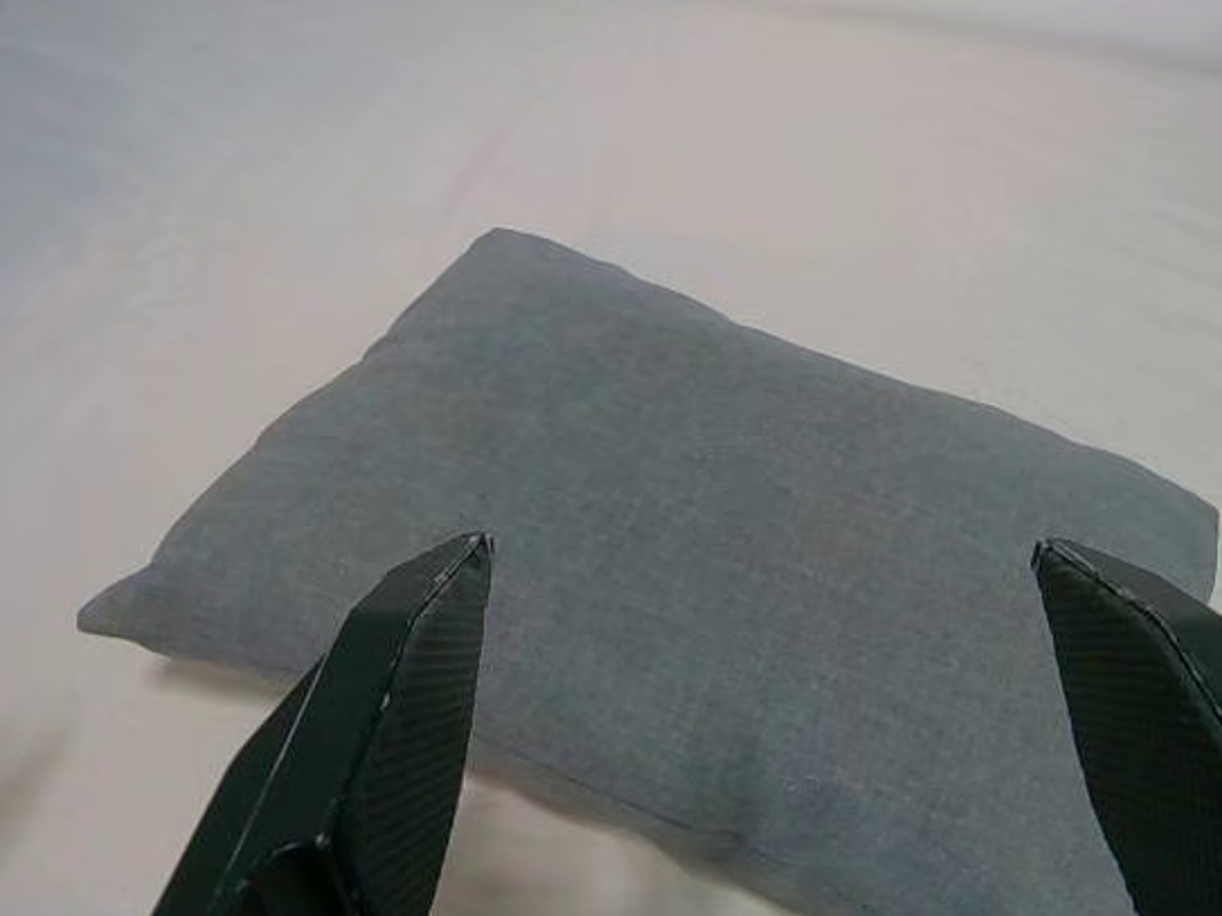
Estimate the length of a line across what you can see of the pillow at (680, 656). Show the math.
Physical size ~ 19.4 cm
Edges: (614, 823), (805, 349)
Size in pixels = sqrt((805 - 614)**2 + (823 - 349)**2) = 511 px
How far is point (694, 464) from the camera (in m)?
0.317
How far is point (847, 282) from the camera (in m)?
0.603
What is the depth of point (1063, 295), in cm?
62.9
